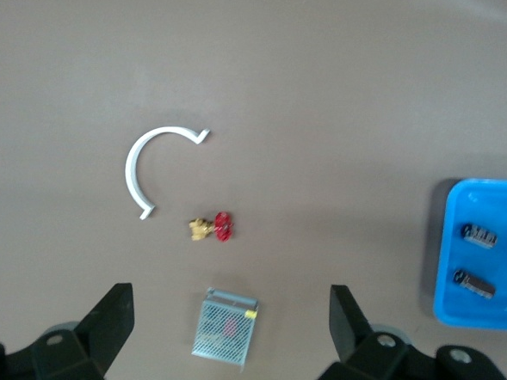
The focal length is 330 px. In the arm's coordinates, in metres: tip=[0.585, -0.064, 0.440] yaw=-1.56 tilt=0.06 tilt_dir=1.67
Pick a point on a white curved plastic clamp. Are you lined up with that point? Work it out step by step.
White curved plastic clamp: pixel (196, 138)
Where the gripper would land: (260, 188)
Offset right in the image ≈ -0.108 m
Offset up in the image ≈ 0.091 m
Image right, in the arm's axes = (cos(yaw), sin(yaw)) = (cos(-1.56), sin(-1.56)) = (0.011, -1.000)
Image up, in the arm's axes = (-sin(yaw), cos(yaw)) = (1.000, 0.011)
Move = offset right * image right + offset up * image up = -0.108 * (0.011, -1.000) + 0.091 * (1.000, 0.011) = (0.090, 0.109) m
New position = tip + move = (0.585, -0.064) + (0.090, 0.109) = (0.675, 0.045) m
Length of the move = sqrt(0.090^2 + 0.109^2) = 0.141 m
Lined up (within 0.02 m)? 0.141 >= 0.02, so no
